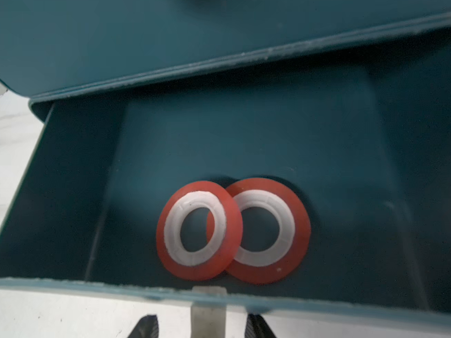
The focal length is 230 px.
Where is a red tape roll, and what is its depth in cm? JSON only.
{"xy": [199, 265], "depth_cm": 12.2}
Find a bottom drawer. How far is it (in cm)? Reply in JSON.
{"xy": [378, 126], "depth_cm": 12.1}
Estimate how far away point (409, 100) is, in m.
0.10
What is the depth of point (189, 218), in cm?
13.7
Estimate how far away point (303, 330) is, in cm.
17.1
